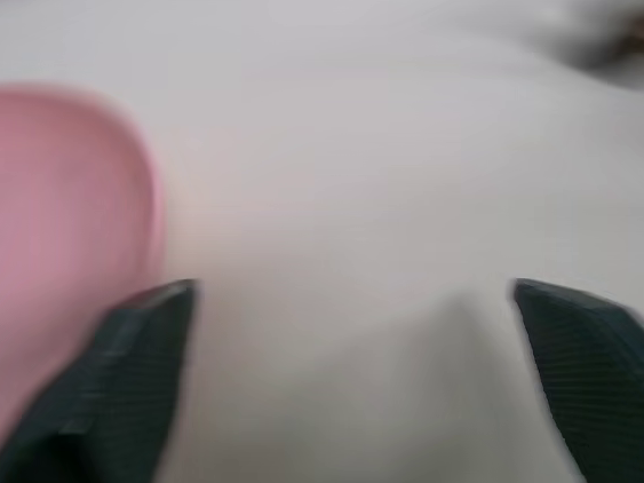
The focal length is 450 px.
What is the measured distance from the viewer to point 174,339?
8.3 cm

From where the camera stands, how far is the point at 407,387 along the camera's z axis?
101mm

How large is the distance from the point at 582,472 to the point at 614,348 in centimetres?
2.4

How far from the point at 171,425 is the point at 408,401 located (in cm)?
5.0

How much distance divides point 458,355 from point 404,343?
13mm

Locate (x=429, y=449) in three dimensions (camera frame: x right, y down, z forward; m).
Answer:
(0.021, 0.041, 0.088)

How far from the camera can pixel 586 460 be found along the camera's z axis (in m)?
0.073

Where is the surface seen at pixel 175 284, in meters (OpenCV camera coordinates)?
(-0.031, 0.009, 0.094)

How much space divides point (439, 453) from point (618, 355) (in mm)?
38

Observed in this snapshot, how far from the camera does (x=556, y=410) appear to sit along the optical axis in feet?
0.268

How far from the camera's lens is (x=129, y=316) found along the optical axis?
7.2cm

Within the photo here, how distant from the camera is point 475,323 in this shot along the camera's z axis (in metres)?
0.108

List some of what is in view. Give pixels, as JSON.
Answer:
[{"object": "pink plate", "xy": [40, 210]}]

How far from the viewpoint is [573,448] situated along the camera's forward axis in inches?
3.02

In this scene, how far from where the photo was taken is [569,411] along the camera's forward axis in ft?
0.256
